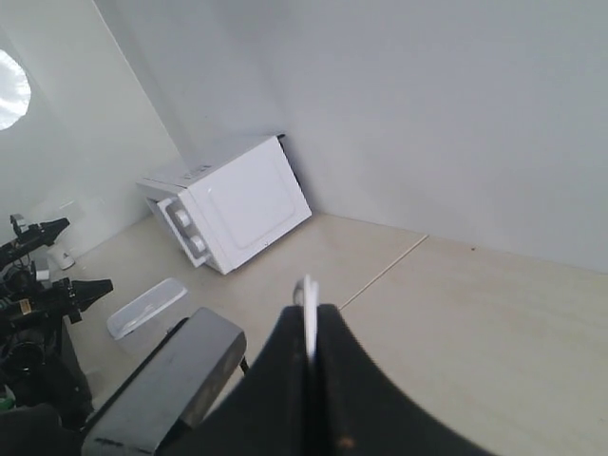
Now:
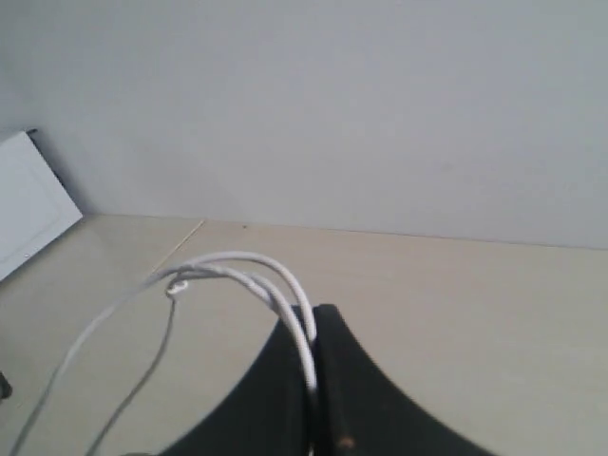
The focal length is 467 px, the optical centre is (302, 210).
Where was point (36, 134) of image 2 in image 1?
[284, 138]
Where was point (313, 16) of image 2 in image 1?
[604, 35]
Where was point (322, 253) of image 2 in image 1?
[568, 295]
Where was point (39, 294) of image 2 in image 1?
[274, 279]
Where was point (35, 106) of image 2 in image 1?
[288, 115]
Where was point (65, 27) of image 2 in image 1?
[327, 46]
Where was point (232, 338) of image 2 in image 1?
[456, 367]
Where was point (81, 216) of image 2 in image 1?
[310, 213]
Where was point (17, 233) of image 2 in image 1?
[261, 223]
